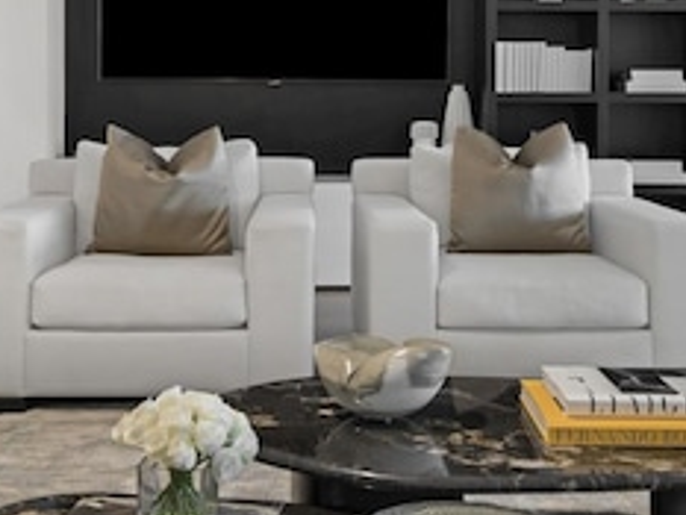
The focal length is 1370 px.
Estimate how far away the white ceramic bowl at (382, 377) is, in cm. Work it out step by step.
Opposite edges: (313, 366), (449, 375)
Actual size ≈ 27.1 cm
Size in the image = √((449 − 313)² + (375 − 366)²) = 136 px
Depth = focal length × actual size ÷ size in the image = 1370 × 27.1 ÷ 136 = 273.0 cm
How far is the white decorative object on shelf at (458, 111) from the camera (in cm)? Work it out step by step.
Opposite edges: (454, 83), (453, 143)
Actual size ≈ 29.0 cm
Size in the image = √((454 − 453)² + (143 − 83)²) = 60 px
Depth = focal length × actual size ÷ size in the image = 1370 × 29.0 ÷ 60 = 662.2 cm
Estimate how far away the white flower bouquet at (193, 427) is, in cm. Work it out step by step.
Opposite edges: (115, 424), (257, 453)
Actual size ≈ 20.2 cm
Size in the image = √((257 − 115)² + (453 − 424)²) = 145 px
Depth = focal length × actual size ÷ size in the image = 1370 × 20.2 ÷ 145 = 190.9 cm
